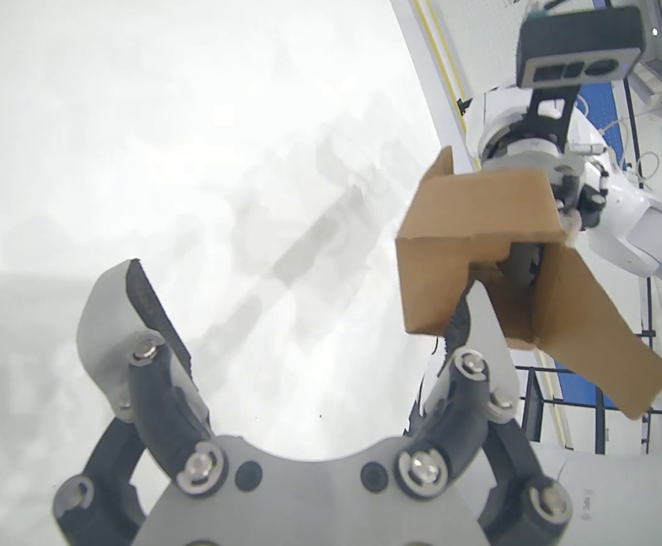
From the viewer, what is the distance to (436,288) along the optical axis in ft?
0.607

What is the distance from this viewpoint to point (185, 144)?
21.5 cm

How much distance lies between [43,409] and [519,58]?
0.345 meters

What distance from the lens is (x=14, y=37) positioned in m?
0.137

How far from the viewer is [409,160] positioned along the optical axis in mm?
509

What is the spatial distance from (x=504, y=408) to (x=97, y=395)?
203 millimetres

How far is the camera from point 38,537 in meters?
0.128

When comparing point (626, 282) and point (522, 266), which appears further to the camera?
point (626, 282)

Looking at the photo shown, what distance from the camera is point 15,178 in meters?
0.139

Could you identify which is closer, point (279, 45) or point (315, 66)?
point (279, 45)

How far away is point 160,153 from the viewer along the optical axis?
0.200 m

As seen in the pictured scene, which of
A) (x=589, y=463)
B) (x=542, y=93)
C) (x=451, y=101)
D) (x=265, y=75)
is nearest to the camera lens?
(x=542, y=93)

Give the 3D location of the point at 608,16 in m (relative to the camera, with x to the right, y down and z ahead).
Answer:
(0.160, -0.147, 0.154)

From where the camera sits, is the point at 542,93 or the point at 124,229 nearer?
the point at 124,229

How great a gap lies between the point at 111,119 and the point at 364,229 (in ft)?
0.942

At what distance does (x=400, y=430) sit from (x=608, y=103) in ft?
9.806

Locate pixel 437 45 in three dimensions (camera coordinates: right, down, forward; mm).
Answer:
(908, -1935, 2441)

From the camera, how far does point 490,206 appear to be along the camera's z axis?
0.167 meters

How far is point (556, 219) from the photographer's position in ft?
0.471

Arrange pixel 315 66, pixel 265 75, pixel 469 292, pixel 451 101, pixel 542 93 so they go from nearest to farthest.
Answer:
pixel 469 292, pixel 542 93, pixel 265 75, pixel 315 66, pixel 451 101

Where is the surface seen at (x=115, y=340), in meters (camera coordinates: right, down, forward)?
(-0.057, 0.018, 0.074)

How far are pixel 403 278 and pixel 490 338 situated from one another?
90mm

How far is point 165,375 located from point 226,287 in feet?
0.544
